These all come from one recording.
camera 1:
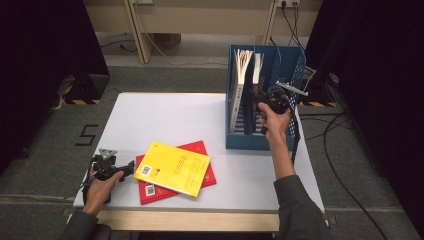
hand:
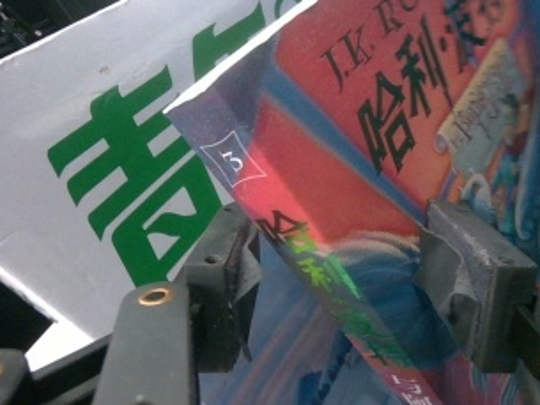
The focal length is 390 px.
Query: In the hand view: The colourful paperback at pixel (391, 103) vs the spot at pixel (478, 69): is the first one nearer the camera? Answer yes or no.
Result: Yes
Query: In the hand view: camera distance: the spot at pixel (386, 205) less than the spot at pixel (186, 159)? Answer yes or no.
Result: Yes
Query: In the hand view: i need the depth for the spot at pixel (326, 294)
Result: Roughly 8.2 cm
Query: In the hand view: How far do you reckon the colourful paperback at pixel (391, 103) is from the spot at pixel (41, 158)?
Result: Roughly 7.9 cm
